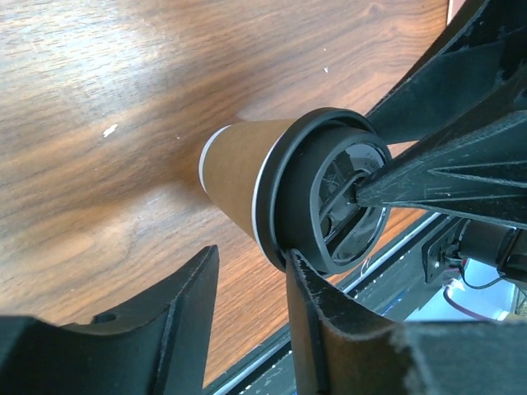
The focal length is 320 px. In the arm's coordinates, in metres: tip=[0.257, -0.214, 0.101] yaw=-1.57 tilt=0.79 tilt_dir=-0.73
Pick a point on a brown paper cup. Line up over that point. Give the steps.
Brown paper cup: pixel (235, 155)
Going straight down, the gripper lands at: (251, 253)
Error right in the image ~ 0.011 m, after correcting for the viewing angle (in raw pixels, the point is left of the landing spot)
Error up in the image ~ 0.039 m
Image right, in the arm's axes = (cos(yaw), sin(yaw)) = (cos(-1.57), sin(-1.57)) = (0.001, -1.000)
Image up, in the arm's axes = (-sin(yaw), cos(yaw)) = (1.000, 0.001)
Move = error right * image right + error up * image up = 0.011 * (0.001, -1.000) + 0.039 * (1.000, 0.001) = (0.039, -0.011) m
New position = tip + move = (0.257, -0.214) + (0.039, -0.011) = (0.296, -0.225) m
Distance to move = sqrt(0.039**2 + (-0.011)**2) = 0.041 m
Lined up before moving (within 0.02 m)? 0.041 >= 0.02, so no
